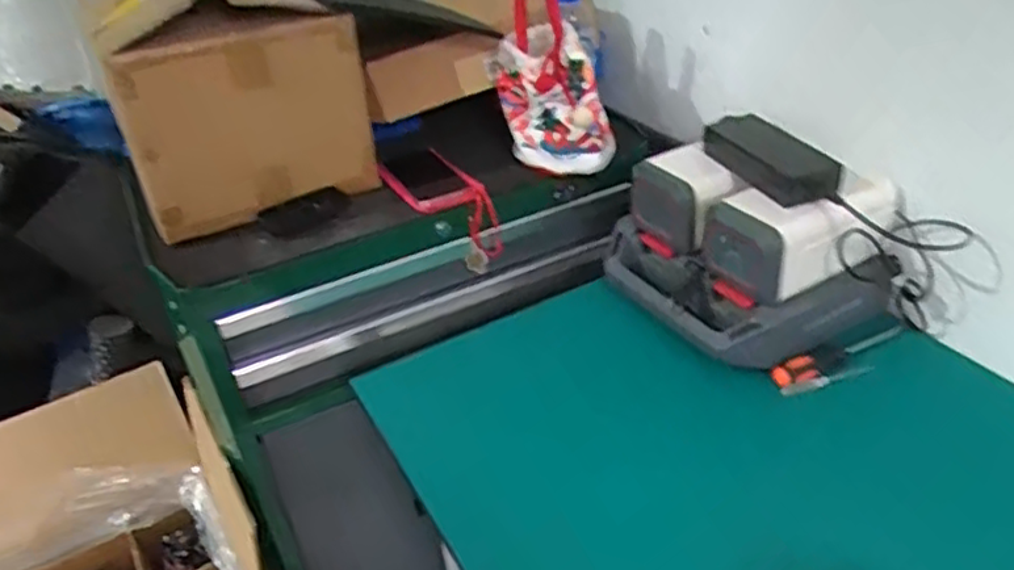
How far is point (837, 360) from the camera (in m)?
0.855
